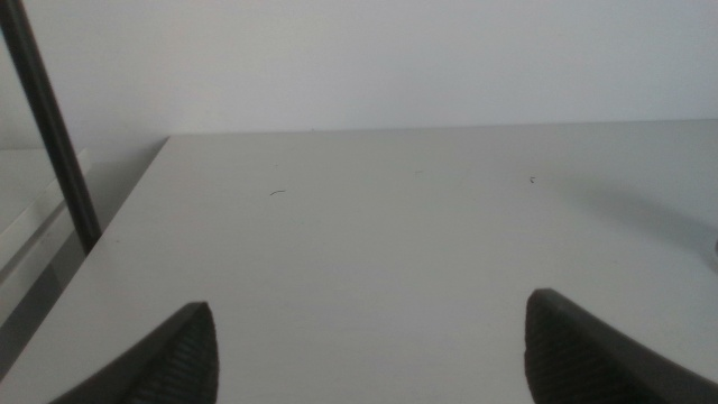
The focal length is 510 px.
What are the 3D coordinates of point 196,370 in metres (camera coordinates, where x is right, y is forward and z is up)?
(-0.033, 0.106, -0.035)

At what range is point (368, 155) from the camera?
59.0 cm

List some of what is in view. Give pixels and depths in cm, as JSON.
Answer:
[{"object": "dark upright bar", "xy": [51, 130], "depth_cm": 40.6}]

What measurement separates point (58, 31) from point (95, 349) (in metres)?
0.415

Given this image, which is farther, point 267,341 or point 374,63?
point 374,63

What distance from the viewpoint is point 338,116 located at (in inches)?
25.28

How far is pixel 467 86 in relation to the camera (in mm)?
625

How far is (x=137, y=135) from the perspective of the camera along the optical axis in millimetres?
645

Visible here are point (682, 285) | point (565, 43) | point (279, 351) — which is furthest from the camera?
point (565, 43)

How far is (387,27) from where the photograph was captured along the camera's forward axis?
588 mm

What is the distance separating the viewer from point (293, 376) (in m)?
0.311

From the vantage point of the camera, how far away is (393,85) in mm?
623

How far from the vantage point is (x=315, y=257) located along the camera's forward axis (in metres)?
0.418

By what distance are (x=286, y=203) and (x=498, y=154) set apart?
25.8cm

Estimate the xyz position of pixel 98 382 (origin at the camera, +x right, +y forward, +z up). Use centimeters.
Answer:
(-4.2, 8.3, -2.9)

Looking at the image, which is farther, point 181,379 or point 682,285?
point 682,285

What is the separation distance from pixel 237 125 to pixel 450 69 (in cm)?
27.4

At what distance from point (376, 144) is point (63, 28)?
0.379 m
